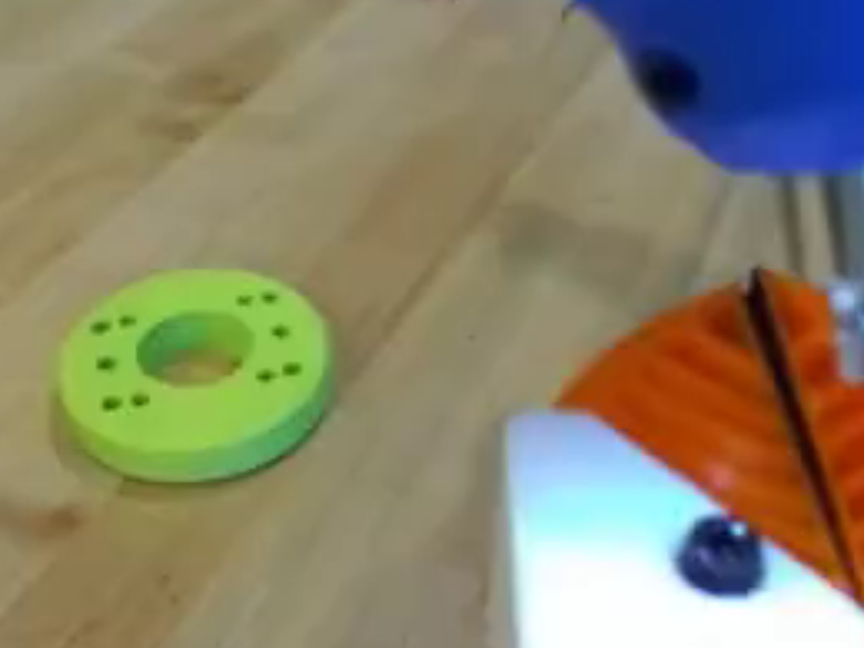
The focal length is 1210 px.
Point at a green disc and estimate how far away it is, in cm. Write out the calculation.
Position in the image: (194, 360)
Edge pixels: (58, 375), (330, 375)
Size in the image = 330 - 58 = 272 px
Real size ≈ 8.7 cm
Depth = focal length · real size / size in the image = 1210 · 8.7 / 272 = 38.7 cm
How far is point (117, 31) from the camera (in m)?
0.613
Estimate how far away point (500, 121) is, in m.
0.552
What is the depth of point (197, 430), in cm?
37.1
